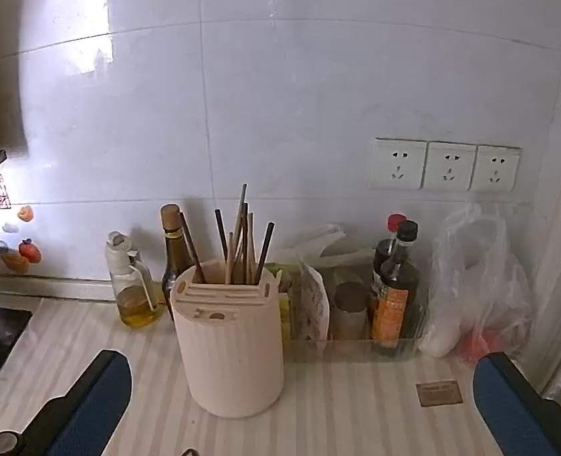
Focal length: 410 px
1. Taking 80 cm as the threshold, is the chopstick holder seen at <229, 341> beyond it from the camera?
no
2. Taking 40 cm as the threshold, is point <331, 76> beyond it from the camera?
yes
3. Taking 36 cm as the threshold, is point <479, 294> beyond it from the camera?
yes
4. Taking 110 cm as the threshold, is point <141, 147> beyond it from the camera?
no
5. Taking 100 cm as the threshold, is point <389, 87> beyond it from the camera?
no
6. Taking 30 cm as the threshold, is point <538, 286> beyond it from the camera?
yes
